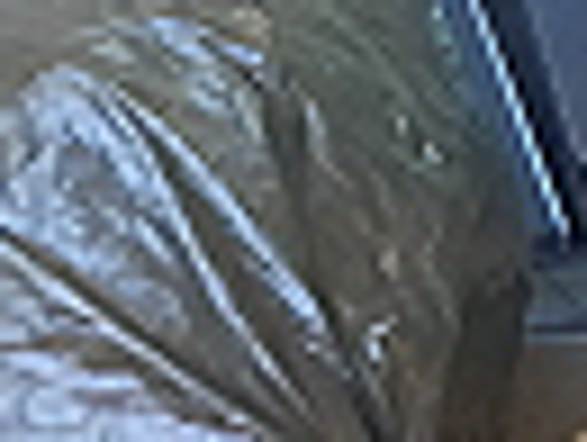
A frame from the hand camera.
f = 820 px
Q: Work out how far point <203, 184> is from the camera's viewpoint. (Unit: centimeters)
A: I'd estimate 14.4 cm.
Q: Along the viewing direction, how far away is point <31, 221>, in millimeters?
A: Its depth is about 140 mm.
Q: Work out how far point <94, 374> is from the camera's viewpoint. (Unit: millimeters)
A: Looks like 128 mm.
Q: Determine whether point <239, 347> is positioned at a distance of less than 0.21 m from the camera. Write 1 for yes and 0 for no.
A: 1
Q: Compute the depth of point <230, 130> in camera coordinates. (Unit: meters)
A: The camera is 0.150 m from point <230, 130>.
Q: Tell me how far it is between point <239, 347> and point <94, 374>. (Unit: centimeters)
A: Roughly 2.3 cm.
